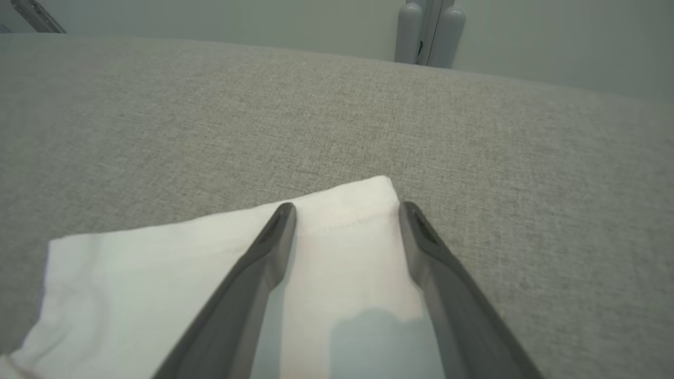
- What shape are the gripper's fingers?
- They are long and narrow with rounded tips.
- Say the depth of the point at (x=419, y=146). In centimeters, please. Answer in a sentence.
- The point at (x=419, y=146) is at a depth of 13.1 centimetres.
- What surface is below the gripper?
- A plain grey, fabric-like surface
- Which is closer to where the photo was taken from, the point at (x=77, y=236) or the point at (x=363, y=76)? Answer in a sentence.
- Comparing how far the point at (x=77, y=236) and the point at (x=363, y=76) are from the camera, the nearer is the point at (x=77, y=236).
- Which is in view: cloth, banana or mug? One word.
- Cloth
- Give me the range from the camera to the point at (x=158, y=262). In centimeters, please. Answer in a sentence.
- The distance between the lens and the point at (x=158, y=262) is 10.2 centimetres.
